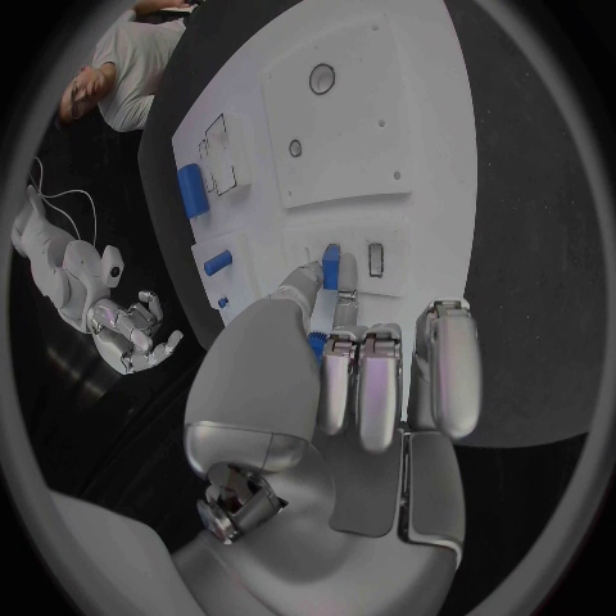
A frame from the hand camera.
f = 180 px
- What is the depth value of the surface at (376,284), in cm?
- Roughly 14.3 cm from the viewpoint.
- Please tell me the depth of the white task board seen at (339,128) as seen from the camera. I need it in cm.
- About 9.9 cm.
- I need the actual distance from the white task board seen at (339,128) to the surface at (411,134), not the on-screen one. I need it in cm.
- Approximately 5.1 cm.
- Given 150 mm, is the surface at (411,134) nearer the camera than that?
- yes
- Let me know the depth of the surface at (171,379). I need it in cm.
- I'd say 105.3 cm.
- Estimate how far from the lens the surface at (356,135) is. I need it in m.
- The surface at (356,135) sits about 0.097 m away.
